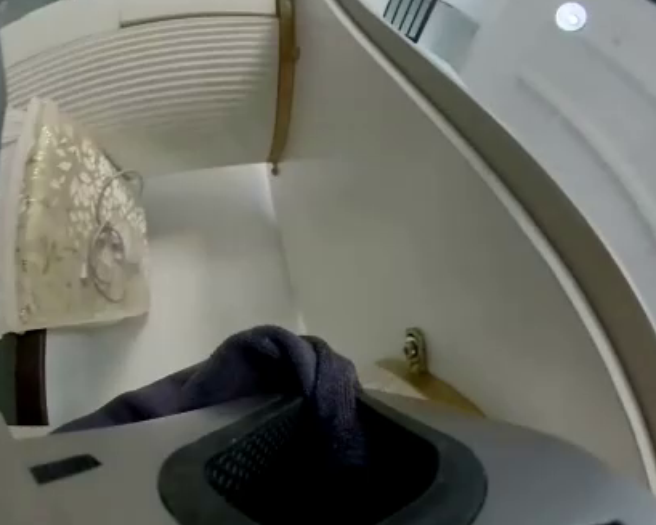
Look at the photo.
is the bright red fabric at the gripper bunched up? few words Bunched, but it's dark purple-navy
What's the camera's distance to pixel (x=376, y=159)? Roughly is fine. approx. 17 centimetres
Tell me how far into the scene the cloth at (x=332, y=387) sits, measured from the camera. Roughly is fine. approx. 10 centimetres
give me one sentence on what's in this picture A dark knit-looking cloth is bunched up at the gripper, with pale panels behind it and a cream patterned item with a thin cord on the left.
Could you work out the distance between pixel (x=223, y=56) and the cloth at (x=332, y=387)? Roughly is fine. approx. 40 centimetres
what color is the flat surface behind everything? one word White
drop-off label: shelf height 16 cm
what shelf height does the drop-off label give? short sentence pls The shelf height is 16 cm.
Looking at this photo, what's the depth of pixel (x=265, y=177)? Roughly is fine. approx. 70 centimetres
